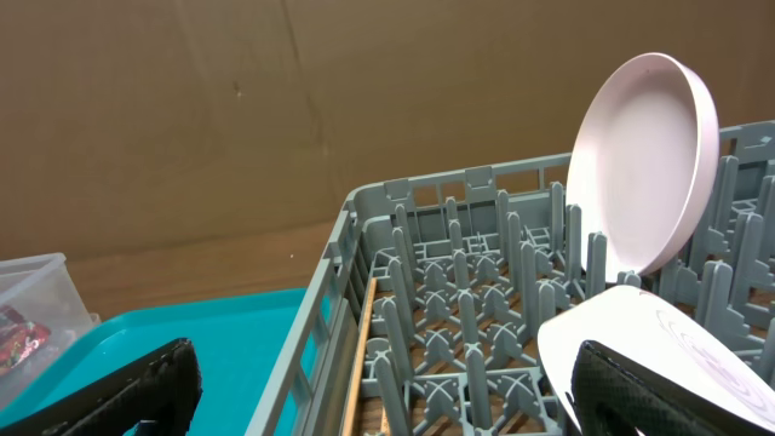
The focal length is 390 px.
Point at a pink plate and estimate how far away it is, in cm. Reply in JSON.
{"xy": [644, 161], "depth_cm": 31.8}
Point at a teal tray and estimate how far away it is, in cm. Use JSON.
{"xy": [235, 327], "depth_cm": 42.8}
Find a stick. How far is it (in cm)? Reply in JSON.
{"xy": [372, 286], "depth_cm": 41.9}
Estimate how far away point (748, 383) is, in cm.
14.5
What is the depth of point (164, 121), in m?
0.60
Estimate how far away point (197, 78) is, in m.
0.56
